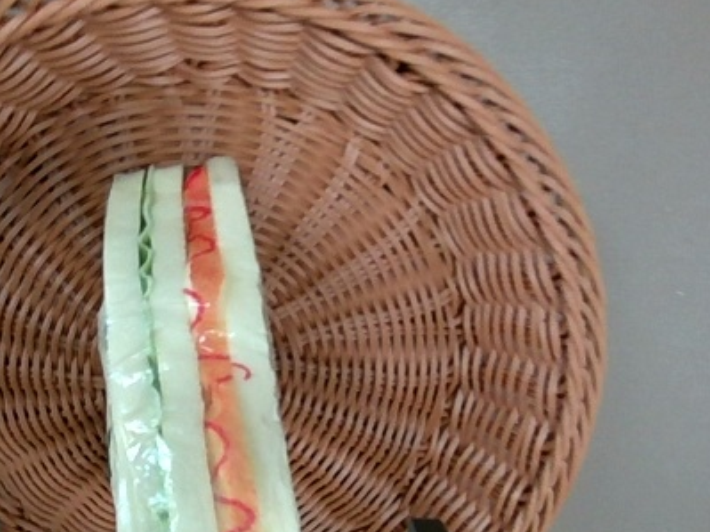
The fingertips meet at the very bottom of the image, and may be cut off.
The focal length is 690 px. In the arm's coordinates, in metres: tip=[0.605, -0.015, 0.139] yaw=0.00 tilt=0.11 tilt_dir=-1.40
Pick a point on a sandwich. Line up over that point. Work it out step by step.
Sandwich: pixel (193, 415)
Spot straight below the gripper: (211, 481)
Gap right in the image ≈ -0.006 m
Gap up in the image ≈ 0.013 m
Image right, in the arm's axes = (cos(yaw), sin(yaw)) = (cos(0.00), sin(0.00)) = (1.000, 0.000)
Image up, in the arm's axes = (-sin(yaw), cos(yaw)) = (0.000, 1.000)
Move = gap right × image right + gap up × image up = -0.006 × (1.000, 0.000) + 0.013 × (0.000, 1.000) = (-0.006, 0.013) m
Target = tip + move = (0.605, -0.015) + (-0.006, 0.013) = (0.599, -0.002) m
Length of the move = √((-0.006)² + 0.013²) = 0.014 m
Lined up to begin with (within 0.02 m)? 0.014 < 0.02, so yes
